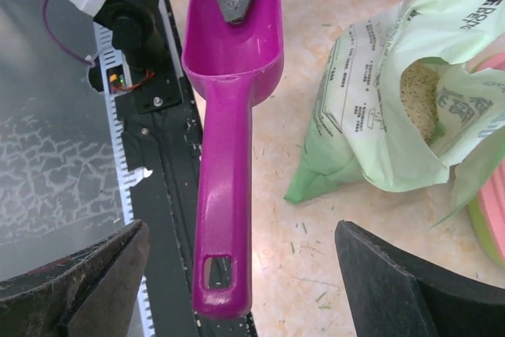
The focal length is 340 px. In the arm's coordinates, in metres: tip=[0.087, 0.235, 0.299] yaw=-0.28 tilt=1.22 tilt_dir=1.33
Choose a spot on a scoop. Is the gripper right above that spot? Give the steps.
Scoop: at (233, 56)
Where the gripper would land: (244, 227)
Gap right in the image ≈ -0.013 m
Gap up in the image ≈ 0.120 m
Image right, in the arm's axes = (cos(yaw), sin(yaw)) = (cos(-0.28), sin(-0.28)) = (0.961, -0.276)
Image up, in the arm's axes = (-sin(yaw), cos(yaw)) = (0.276, 0.961)
Move = gap right × image right + gap up × image up = -0.013 × (0.961, -0.276) + 0.120 × (0.276, 0.961) = (0.021, 0.119) m
Goal = tip + move = (0.087, 0.235) + (0.021, 0.119) = (0.108, 0.354) m
Distance to move = √(0.021² + 0.119²) = 0.121 m
Lined up (within 0.02 m)? 0.121 ≥ 0.02, so no
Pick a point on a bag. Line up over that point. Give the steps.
Bag: at (363, 144)
Where the gripper would land: (244, 227)
Gap right in the image ≈ 0.100 m
Gap up in the image ≈ 0.117 m
Image right, in the arm's axes = (cos(yaw), sin(yaw)) = (cos(-0.28), sin(-0.28)) = (0.961, -0.276)
Image up, in the arm's axes = (-sin(yaw), cos(yaw)) = (0.276, 0.961)
Move = gap right × image right + gap up × image up = 0.100 × (0.961, -0.276) + 0.117 × (0.276, 0.961) = (0.128, 0.085) m
Goal = tip + move = (0.087, 0.235) + (0.128, 0.085) = (0.215, 0.320) m
Distance to move = √(0.128² + 0.085²) = 0.154 m
Lined up before the move (within 0.02 m)? 0.154 ≥ 0.02, so no
